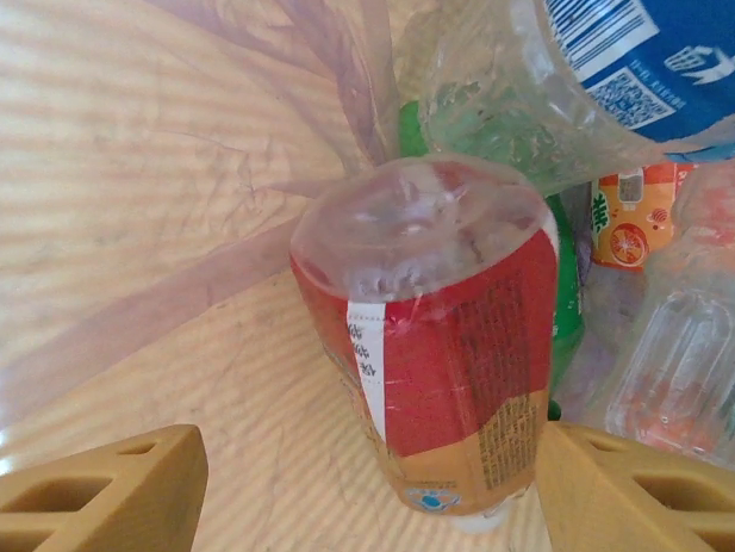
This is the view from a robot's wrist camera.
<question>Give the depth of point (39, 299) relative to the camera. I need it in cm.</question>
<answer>8.3 centimetres</answer>
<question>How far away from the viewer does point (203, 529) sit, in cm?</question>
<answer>12.2 centimetres</answer>
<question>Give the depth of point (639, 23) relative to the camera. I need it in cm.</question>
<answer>6.3 centimetres</answer>
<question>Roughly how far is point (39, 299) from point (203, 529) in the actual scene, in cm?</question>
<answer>7.5 centimetres</answer>
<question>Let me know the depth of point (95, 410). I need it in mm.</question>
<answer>96 millimetres</answer>
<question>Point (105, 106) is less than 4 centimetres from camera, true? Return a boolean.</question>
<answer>False</answer>
